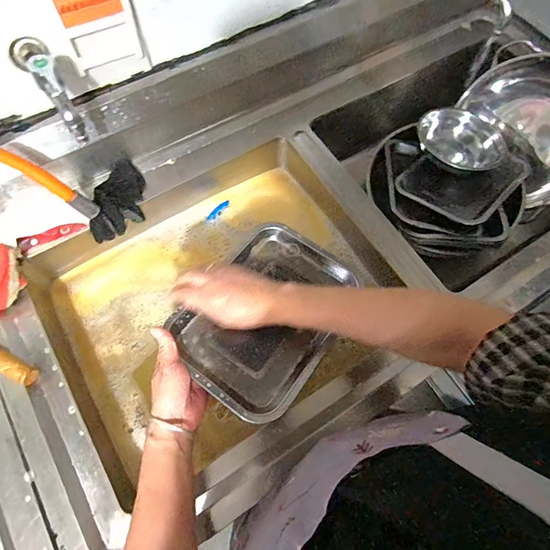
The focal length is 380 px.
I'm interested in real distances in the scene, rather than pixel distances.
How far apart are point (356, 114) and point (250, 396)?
81.1 cm

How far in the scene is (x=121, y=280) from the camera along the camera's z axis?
0.693 meters

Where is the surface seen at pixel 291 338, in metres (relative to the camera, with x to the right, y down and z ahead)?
(0.023, 0.087, 0.514)

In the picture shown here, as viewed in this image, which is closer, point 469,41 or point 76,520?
point 76,520

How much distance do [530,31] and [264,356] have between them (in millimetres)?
949

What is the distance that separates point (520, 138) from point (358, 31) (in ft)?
1.554

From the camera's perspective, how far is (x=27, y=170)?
51.1cm

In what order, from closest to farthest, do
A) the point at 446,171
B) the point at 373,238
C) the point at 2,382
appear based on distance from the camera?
the point at 2,382, the point at 373,238, the point at 446,171

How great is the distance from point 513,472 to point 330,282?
355 mm

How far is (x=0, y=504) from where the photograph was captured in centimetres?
46.1

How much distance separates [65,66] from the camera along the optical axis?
54.6cm

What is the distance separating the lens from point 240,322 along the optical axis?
0.475 meters

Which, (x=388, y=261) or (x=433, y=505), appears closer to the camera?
(x=433, y=505)

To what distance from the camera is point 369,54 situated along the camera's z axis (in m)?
0.930

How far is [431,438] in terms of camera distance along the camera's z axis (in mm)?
286

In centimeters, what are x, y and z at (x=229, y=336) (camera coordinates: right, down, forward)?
(-6.1, 8.3, 51.0)

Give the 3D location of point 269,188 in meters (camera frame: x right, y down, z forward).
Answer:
(-0.012, -0.171, 0.747)

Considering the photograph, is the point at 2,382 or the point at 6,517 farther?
the point at 2,382

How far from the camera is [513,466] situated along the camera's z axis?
229 mm

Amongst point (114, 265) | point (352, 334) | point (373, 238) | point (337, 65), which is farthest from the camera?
point (337, 65)

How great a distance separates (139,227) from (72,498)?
44.9 centimetres

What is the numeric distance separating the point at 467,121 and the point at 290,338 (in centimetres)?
69.0

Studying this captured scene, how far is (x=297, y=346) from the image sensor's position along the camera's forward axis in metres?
0.511
